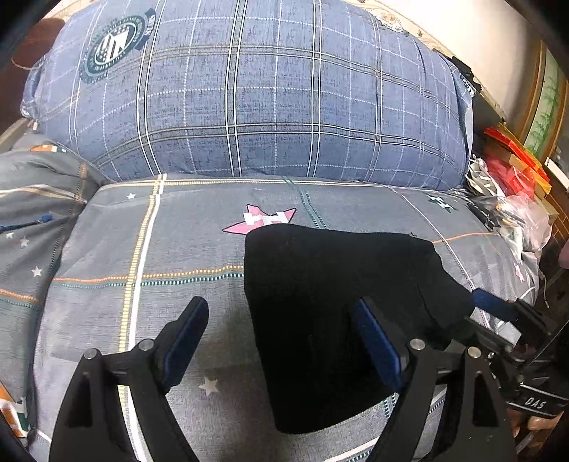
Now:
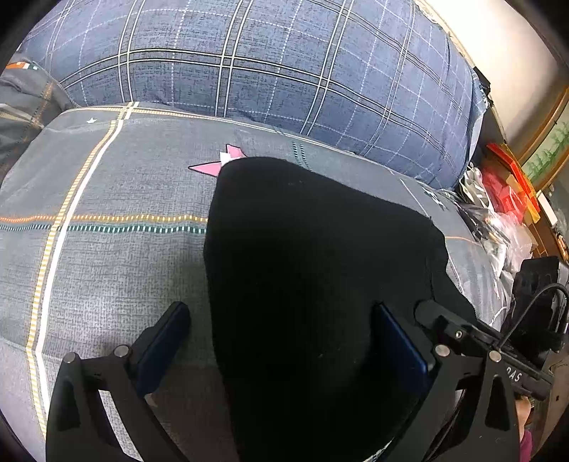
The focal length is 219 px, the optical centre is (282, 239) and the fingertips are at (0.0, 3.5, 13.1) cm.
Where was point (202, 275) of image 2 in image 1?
[244, 304]
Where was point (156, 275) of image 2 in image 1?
[213, 308]
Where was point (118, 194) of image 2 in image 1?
[175, 257]
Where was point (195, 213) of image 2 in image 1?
[234, 263]
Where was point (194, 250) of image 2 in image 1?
[237, 289]
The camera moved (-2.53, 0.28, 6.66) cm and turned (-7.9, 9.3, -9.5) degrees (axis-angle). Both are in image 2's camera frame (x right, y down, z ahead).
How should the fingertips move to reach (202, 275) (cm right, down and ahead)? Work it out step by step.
In image 1: (244, 304)
Lens distortion: too large to triangulate
Depth ≈ 12.8 cm
Right of the camera ≈ -5.0 cm
Down from the camera ≈ 2.2 cm
From the fingertips = (right, down, depth) − fingertips = (-5.0, 2.2, 12.8) − (0.0, 3.5, 13.1) = (-5.0, -1.3, -0.3) cm
Between the fingers? maybe
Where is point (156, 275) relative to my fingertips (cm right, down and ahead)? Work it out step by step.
In image 1: (213, 308)
Lens distortion: too large to triangulate
Depth ≈ 11.6 cm
Right of the camera ≈ -7.6 cm
Down from the camera ≈ 2.2 cm
From the fingertips = (right, down, depth) − fingertips = (-7.6, 2.2, 11.6) − (0.0, 3.5, 13.1) = (-7.6, -1.3, -1.5) cm
Between the fingers? no
